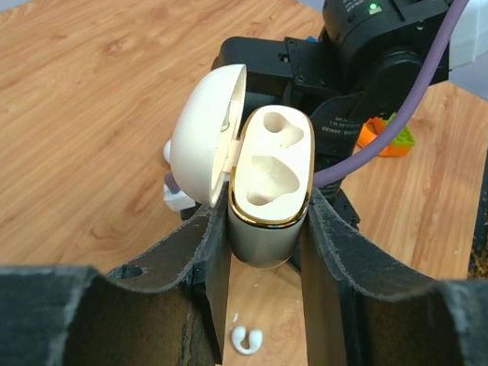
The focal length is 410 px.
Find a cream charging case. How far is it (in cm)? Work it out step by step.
Pixel: (265, 159)
Edge pixels: (182, 114), (305, 214)
Span in the image = √((305 - 182)² + (214 - 114)²) = 159 px
True span ≈ 4.2 cm
Depth = focal length · true span / span in the image = 410 · 4.2 / 159 = 10.8 cm
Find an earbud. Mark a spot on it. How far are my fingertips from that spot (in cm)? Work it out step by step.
Where the fingertips would meet: pixel (268, 192), depth ≈ 14.9 cm
Earbud: pixel (238, 333), depth ≈ 36.6 cm
Forward = object depth - fingertip depth = 36.6 - 14.9 = 21.7 cm
Right of the fingertips ≈ -2.9 cm
Down from the fingertips ≈ 15.4 cm
Distance = √(forward² + right² + down²) = √(21.7² + (-2.9)² + 15.4²) = 26.8 cm
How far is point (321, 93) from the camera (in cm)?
26.5
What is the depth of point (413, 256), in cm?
47.9
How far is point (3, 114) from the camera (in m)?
0.454
